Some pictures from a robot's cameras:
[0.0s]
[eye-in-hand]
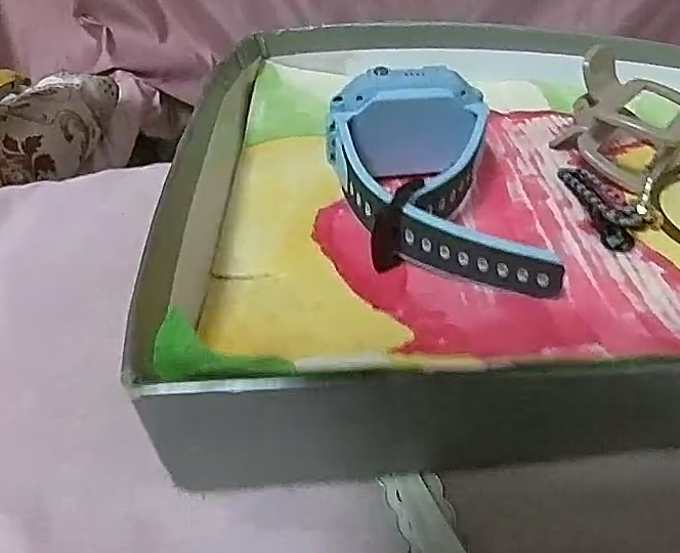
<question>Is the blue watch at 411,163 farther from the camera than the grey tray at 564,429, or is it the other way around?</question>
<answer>The blue watch</answer>
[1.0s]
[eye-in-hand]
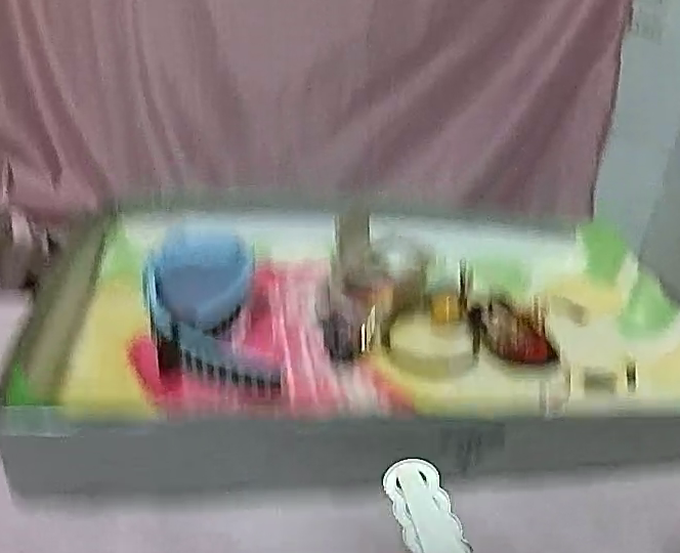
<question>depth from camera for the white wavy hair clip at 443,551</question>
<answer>0.120 m</answer>
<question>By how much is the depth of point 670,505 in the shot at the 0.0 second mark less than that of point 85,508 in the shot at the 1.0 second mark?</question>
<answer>0.073 m</answer>
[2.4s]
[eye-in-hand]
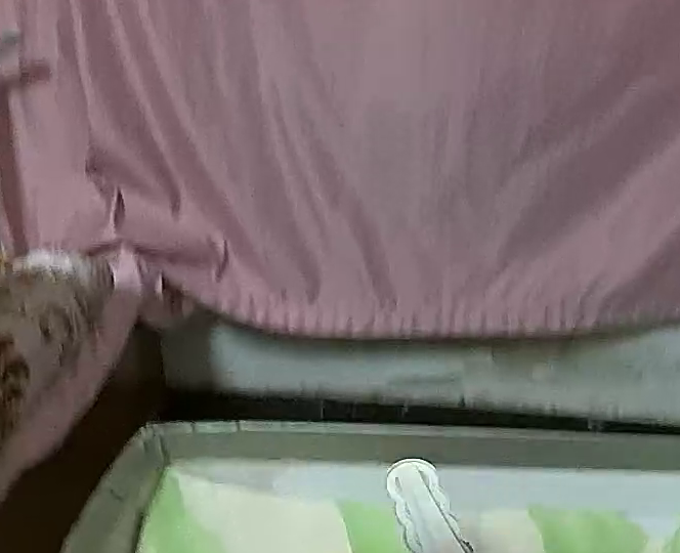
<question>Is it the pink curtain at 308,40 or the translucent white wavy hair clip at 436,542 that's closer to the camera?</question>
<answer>The translucent white wavy hair clip</answer>
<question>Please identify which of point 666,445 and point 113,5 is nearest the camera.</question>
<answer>Point 666,445</answer>
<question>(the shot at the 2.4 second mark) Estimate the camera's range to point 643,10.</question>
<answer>0.864 m</answer>
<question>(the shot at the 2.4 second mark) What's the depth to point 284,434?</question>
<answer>0.220 m</answer>
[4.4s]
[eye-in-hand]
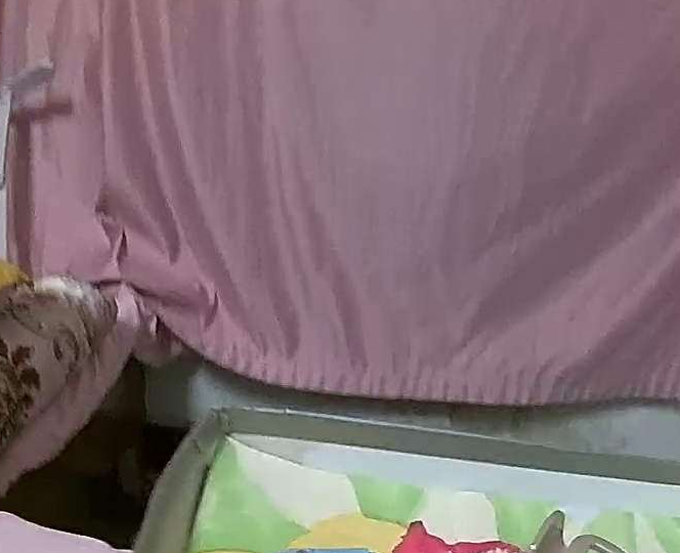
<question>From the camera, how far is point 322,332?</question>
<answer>1.218 m</answer>
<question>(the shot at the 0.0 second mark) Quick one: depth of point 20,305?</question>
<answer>0.201 m</answer>
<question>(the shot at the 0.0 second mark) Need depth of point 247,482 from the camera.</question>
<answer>0.136 m</answer>
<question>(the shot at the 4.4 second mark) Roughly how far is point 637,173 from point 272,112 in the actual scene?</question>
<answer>0.662 m</answer>
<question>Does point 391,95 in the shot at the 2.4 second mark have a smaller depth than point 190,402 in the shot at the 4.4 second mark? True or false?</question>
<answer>True</answer>
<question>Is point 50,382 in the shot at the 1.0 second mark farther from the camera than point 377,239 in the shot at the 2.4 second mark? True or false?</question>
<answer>False</answer>
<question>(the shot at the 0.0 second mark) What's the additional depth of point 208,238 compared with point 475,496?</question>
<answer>0.066 m</answer>
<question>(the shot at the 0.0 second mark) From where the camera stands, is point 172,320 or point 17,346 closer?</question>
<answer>Point 172,320</answer>
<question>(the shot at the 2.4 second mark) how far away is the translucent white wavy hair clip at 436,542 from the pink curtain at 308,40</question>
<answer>0.957 m</answer>
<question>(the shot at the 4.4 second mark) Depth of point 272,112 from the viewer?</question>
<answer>1.103 m</answer>
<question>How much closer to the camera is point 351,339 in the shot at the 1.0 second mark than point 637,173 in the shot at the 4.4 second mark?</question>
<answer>0.739 m</answer>
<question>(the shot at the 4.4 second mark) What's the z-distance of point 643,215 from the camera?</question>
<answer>1.082 m</answer>
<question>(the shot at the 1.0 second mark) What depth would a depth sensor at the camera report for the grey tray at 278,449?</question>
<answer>0.200 m</answer>
